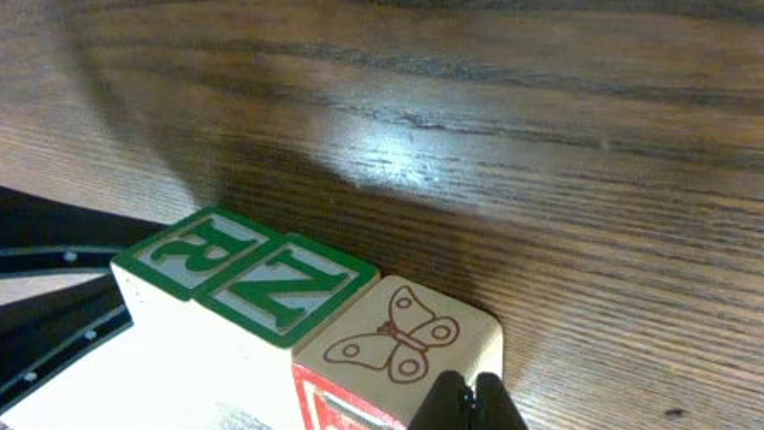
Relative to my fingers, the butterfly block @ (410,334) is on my left.
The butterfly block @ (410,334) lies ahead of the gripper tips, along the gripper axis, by 1.7 centimetres.
